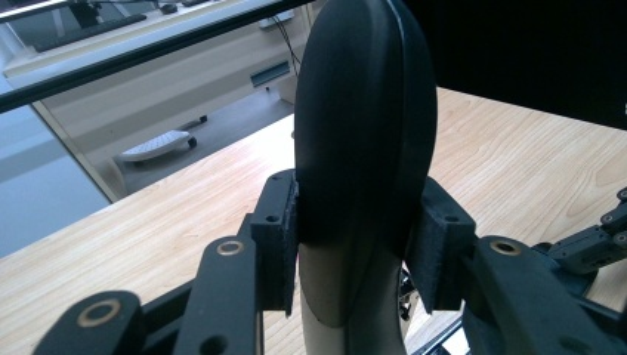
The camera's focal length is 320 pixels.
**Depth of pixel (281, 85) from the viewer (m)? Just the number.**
2.129

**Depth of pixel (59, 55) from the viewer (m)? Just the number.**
1.109

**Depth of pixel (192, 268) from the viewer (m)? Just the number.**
0.366

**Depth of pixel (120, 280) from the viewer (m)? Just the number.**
0.376

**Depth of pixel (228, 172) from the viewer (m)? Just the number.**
0.513

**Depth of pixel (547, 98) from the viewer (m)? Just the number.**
0.970

